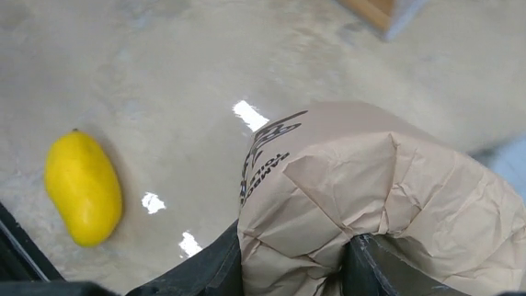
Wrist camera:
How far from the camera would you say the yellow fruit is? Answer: 35.3cm
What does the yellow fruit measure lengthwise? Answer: 10.9cm
